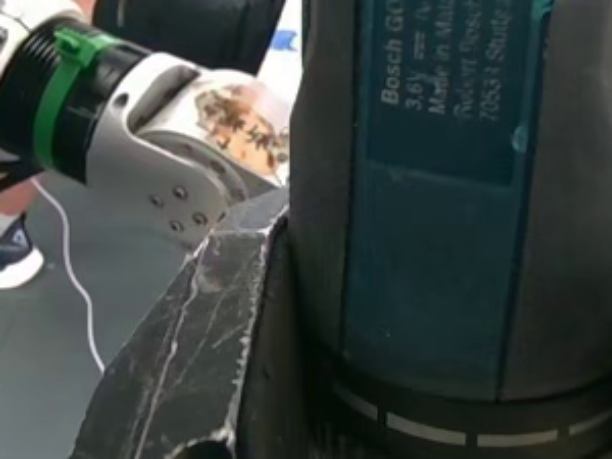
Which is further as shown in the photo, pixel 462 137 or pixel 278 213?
pixel 278 213

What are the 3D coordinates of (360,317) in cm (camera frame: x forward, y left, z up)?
(7.6, -0.5, -0.8)

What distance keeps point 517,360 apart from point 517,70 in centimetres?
2.7

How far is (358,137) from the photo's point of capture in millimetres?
67

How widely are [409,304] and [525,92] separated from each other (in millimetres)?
23

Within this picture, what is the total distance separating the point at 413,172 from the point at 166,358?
0.97 inches

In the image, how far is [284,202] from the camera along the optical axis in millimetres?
88

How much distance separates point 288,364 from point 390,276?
1.4 cm

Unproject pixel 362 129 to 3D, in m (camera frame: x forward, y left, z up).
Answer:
(0.067, -0.005, 0.008)

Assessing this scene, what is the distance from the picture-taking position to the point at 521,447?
3.05 inches

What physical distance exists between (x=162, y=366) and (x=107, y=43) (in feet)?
0.820

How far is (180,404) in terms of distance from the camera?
0.212 feet

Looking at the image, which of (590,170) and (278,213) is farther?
(278,213)

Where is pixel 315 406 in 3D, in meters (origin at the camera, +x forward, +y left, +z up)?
(0.087, -0.001, -0.018)

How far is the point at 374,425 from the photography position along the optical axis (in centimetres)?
8.1

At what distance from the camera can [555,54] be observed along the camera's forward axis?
0.058 metres

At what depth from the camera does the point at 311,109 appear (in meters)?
0.070

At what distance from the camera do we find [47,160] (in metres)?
0.302

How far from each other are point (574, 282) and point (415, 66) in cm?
2.3

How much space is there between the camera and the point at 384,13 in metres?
0.062
